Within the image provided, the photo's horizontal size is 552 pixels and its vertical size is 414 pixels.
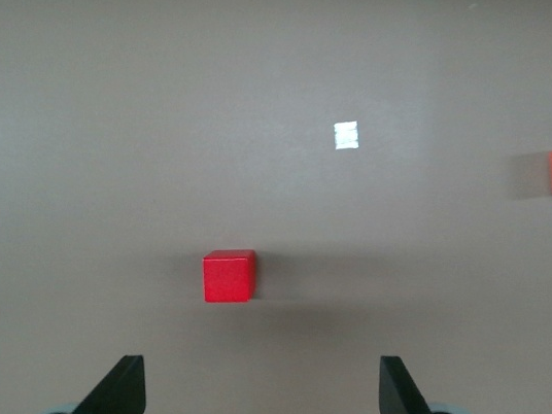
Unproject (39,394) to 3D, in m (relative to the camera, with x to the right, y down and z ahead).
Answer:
(-0.292, 0.233, 0.494)

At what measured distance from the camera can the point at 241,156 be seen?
18.21 inches

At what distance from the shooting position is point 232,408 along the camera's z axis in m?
0.48

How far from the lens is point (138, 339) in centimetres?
48.1

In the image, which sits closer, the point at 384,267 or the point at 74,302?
the point at 384,267

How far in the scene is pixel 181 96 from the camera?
1.525ft

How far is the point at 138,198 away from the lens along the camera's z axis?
0.47m

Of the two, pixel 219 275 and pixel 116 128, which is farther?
pixel 116 128

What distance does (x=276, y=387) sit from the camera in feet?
1.54

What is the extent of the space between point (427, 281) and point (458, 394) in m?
0.14

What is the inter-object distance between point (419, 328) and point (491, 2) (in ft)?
1.23

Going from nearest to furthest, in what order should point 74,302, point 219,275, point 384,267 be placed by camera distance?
point 219,275, point 384,267, point 74,302

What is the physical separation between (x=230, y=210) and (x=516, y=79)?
1.160 feet

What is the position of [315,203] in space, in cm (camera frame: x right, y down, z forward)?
(4.6, -0.4, 45.8)

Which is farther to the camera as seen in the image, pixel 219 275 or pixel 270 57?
pixel 270 57

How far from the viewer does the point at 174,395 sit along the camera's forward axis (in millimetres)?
481

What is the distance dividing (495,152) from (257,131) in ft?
0.89

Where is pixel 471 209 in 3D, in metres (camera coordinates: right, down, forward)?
(0.222, 0.003, 0.445)

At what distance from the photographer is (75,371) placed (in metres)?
0.49

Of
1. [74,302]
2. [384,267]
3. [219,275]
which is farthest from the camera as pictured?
[74,302]

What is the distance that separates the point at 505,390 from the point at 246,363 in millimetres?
305

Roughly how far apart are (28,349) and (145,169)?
0.878 ft

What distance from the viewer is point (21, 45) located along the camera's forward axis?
1.564 feet
